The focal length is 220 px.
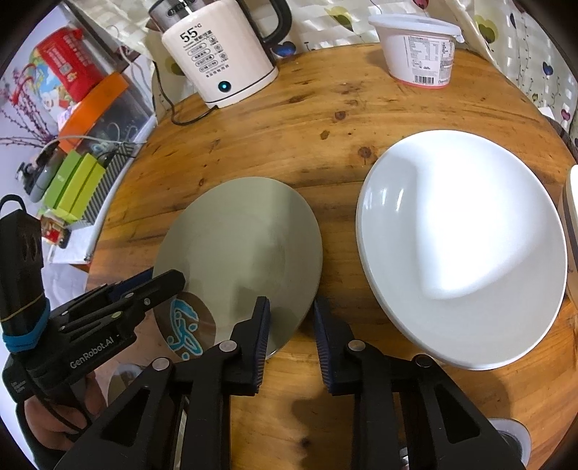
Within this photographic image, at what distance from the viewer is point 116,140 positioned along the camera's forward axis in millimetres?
423

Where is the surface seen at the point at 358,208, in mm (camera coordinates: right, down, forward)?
(28, -15, 85)

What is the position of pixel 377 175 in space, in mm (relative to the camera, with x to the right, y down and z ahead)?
(38, -30, 87)

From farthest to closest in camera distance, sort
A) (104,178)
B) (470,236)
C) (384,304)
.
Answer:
(104,178)
(470,236)
(384,304)

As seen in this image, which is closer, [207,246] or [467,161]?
[467,161]

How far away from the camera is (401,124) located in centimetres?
17.0

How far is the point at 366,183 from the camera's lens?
3.45 inches

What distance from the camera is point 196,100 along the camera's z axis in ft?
1.269

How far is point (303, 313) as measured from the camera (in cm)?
11.9

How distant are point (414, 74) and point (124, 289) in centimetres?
37.8

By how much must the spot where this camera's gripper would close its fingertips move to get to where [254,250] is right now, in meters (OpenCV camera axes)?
(-0.025, -0.033, 0.029)

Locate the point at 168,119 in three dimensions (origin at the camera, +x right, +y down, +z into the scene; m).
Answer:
(-0.285, -0.299, 0.408)

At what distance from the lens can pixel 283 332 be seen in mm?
121

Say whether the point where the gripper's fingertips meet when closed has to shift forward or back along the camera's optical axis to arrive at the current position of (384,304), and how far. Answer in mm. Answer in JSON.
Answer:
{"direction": "back", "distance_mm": 60}

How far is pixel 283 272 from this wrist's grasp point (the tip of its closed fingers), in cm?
2.3

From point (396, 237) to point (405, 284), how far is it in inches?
0.77

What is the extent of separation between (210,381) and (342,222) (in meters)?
0.128

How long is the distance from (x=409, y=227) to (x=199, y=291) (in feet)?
0.489

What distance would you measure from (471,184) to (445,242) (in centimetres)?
3.5

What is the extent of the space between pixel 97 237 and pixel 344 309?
1.678ft

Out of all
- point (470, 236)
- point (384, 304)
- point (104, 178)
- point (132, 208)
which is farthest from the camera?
point (104, 178)

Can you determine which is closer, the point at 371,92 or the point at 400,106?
the point at 400,106

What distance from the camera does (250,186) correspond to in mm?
173

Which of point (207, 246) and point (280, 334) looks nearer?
point (280, 334)

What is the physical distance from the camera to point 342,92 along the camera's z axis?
22.0 cm

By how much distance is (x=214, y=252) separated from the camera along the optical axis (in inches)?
6.73

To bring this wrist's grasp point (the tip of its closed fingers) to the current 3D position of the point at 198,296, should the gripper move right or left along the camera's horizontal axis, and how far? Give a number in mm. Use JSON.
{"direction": "left", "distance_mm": 70}
